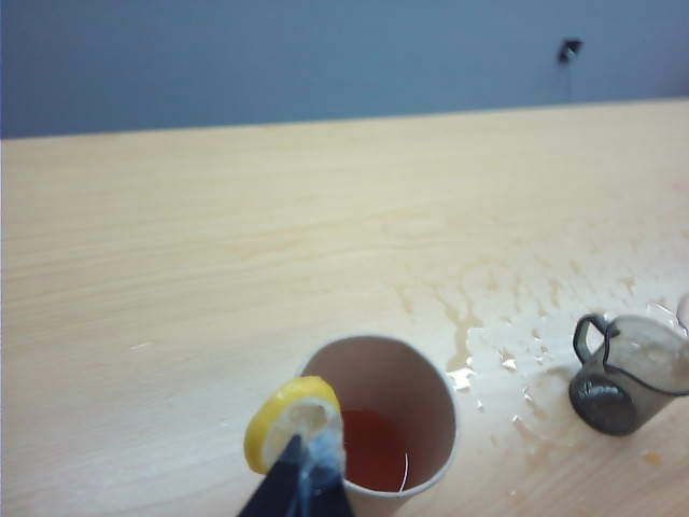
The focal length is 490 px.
Figure out the distance from the fingertips to the paper cup.
A. 0.155 metres
B. 0.258 metres
Answer:
A
What distance along the pointing axis separates the jaws from the yellow lemon slice?
A. 0.018 metres
B. 0.078 metres
C. 0.008 metres
D. 0.037 metres
Answer:
B
Am I to the right of the drink seen at (377, 451), meaning I should slide left?
A. No
B. Yes
Answer:
A
I need to line up with the yellow lemon slice. How far sideways?
Answer:
left 0.012 metres
